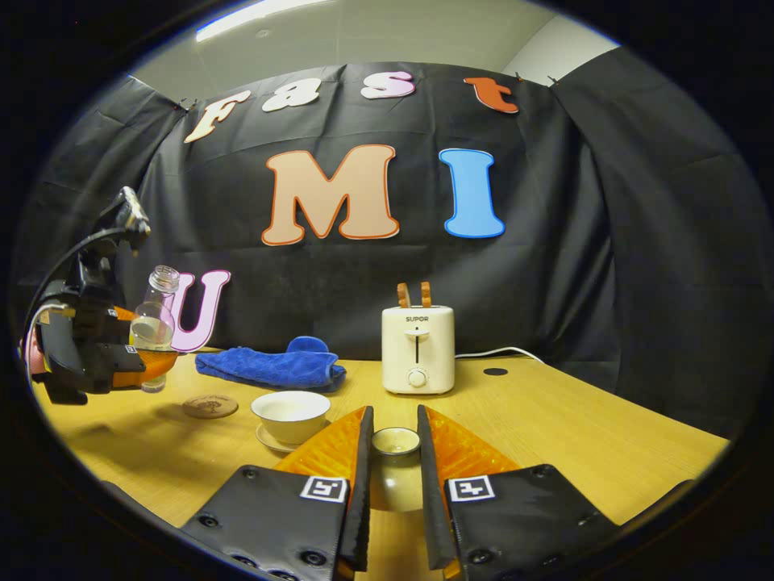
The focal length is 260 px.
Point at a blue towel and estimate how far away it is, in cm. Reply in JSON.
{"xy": [269, 366], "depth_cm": 46.3}
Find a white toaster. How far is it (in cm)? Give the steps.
Position in the image: (418, 349)
Endpoints: (381, 350), (454, 350)
Size in pixels = 454 - 381 = 73 px
Physical size: about 12.3 cm
Depth = focal length * physical size / size in pixels = 260 * 12.3 / 73 = 43.8 cm
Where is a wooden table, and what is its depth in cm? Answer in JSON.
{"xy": [591, 444], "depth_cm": 17.6}
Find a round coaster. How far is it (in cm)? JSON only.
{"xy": [210, 406], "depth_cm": 29.2}
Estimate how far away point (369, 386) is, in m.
0.483
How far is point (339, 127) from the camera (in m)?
0.658
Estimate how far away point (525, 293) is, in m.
0.615
